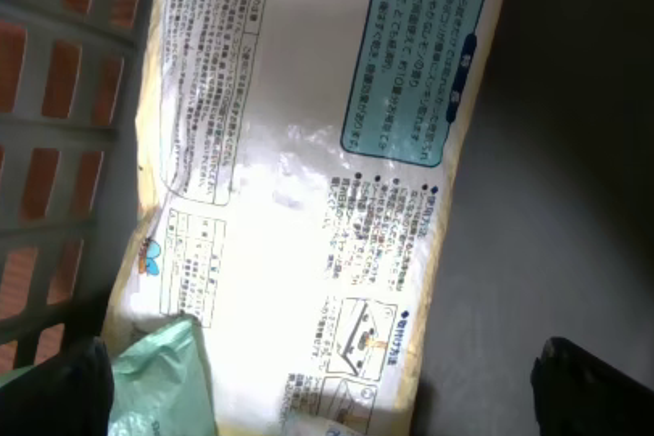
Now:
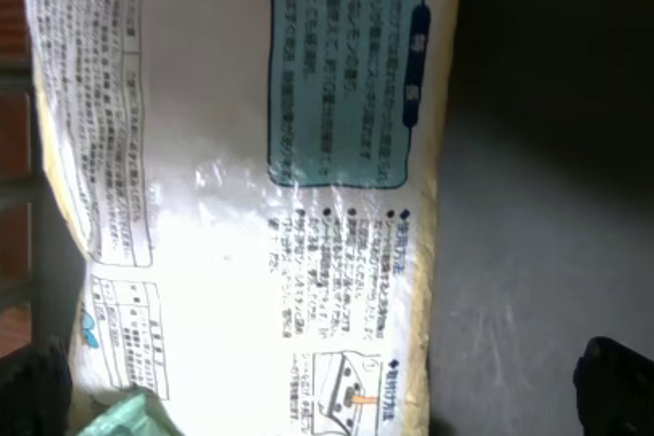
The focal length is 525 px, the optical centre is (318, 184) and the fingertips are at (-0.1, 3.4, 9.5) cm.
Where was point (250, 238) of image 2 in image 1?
[314, 191]
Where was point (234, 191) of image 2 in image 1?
[309, 151]
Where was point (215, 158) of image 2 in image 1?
[301, 122]
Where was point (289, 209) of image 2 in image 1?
[349, 172]
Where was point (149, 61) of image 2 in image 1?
[264, 42]
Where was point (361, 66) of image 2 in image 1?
[424, 70]
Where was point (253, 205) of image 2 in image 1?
[323, 164]
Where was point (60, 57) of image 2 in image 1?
[186, 28]
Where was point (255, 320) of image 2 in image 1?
[301, 262]
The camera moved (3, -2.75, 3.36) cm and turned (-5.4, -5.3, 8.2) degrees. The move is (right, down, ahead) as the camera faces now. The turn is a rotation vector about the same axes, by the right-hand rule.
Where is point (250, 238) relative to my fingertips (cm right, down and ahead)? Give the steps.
Same point in image 1: (314, 191)
Lens distortion: small
Corrected for the turn = (314, 191) rotated by (5.4, 5.3, -8.2) degrees = (360, 139)
Parallax in x = 360 - 250 = 110 px
Pixels from centre = 360 - 318 = 42 px
Depth = (focal length · move right - pixels from centre · move ahead) / parallax = (525 · 3 - 42 · 3.36) / 110 = (1575 - 141.12) / 110 = 1433.88 / 110 = 13.0 cm
Right of the camera = (x - centre x) · depth / focal length = (250 - 318) · 13.0 / 525 = -1.7 cm
Down from the camera = (y - centre y) · depth / focal length = (238 - 184) · 13.0 / 525 = 1.3 cm
From the fingertips = (right, down, depth) - fingertips = (-1.7, 1.3, 13.0) - (-0.1, 3.4, 9.5) = (-1.6, -2.1, 3.5) cm
Would closing now pinch that exact spot? no
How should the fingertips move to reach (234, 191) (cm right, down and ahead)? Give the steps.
Same point in image 1: (309, 151)
Lens distortion: small
Corrected for the turn = (309, 151) rotated by (5.4, 5.3, -8.2) degrees = (349, 99)
Parallax in x = 349 - 234 = 115 px
Pixels from centre = 349 - 318 = 31 px
Depth = (focal length · move right - pixels from centre · move ahead) / parallax = (525 · 3 - 31 · 3.36) / 115 = (1575 - 104.16) / 115 = 1470.84 / 115 = 12.8 cm
Right of the camera = (x - centre x) · depth / focal length = (234 - 318) · 12.8 / 525 = -2.0 cm
Down from the camera = (y - centre y) · depth / focal length = (191 - 184) · 12.8 / 525 = 0.2 cm
From the fingertips = (right, down, depth) - fingertips = (-2.0, 0.2, 12.8) - (-0.1, 3.4, 9.5) = (-1.9, -3.2, 3.3) cm
Would closing now pinch that exact spot? no
